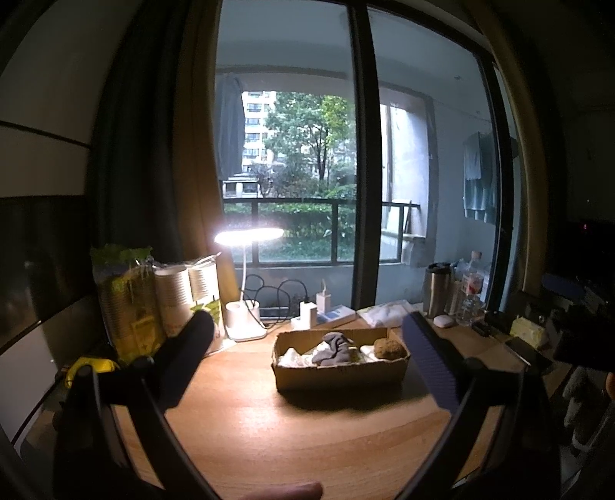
distance camera to the brown round sponge at pixel (388, 347) = 0.402 metres
point-to-point distance the spot at (201, 93)–the grey sock at pixel (333, 347) = 0.655 metres
camera distance difference the lit desk lamp at pixel (248, 236) vs the shallow cardboard box at pixel (339, 375) = 0.107 metres
the spot at (301, 328) depth estimate = 0.599 metres
